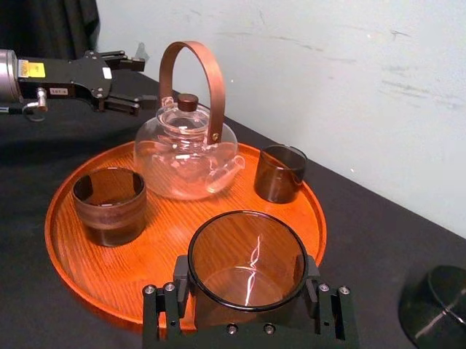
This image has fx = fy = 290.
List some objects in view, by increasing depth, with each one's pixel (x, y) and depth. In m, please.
round orange wooden tray: [111, 281], 0.269 m
clear glass teapot: [187, 151], 0.340 m

